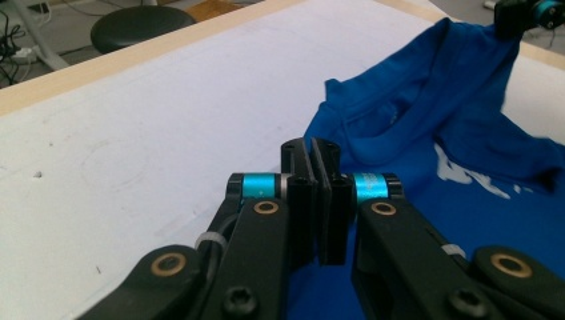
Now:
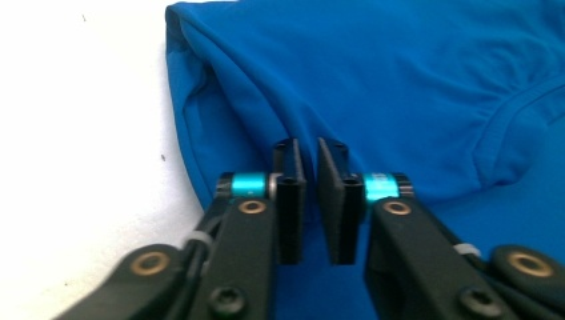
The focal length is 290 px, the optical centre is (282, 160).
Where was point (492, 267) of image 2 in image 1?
on the gripper
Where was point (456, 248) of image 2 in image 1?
on the gripper
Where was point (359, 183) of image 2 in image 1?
on the gripper
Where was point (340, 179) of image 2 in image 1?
on the gripper
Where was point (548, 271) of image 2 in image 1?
on the gripper
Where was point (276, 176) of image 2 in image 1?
on the gripper
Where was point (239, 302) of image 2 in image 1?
on the gripper
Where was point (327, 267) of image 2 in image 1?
on the gripper
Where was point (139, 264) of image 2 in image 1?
on the gripper
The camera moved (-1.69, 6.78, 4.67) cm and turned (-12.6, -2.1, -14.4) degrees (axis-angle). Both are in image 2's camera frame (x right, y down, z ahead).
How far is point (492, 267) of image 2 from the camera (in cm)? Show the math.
Same point in image 1: it moves with the camera, so can't triangulate
Depth ≈ 5.6 cm
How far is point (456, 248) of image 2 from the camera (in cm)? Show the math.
Same point in image 1: it moves with the camera, so can't triangulate
Depth ≈ 6.1 cm
